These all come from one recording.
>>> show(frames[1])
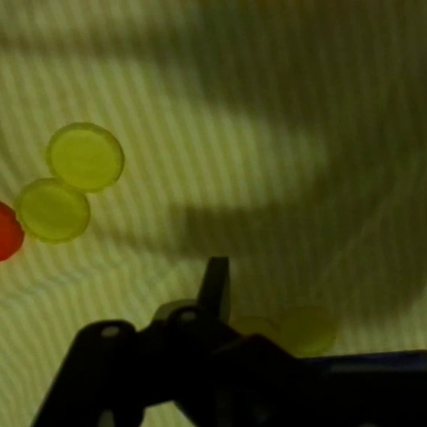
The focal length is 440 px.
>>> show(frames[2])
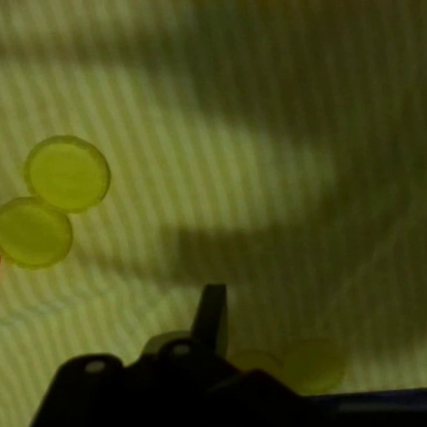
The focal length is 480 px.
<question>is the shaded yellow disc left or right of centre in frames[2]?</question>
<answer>Right.</answer>
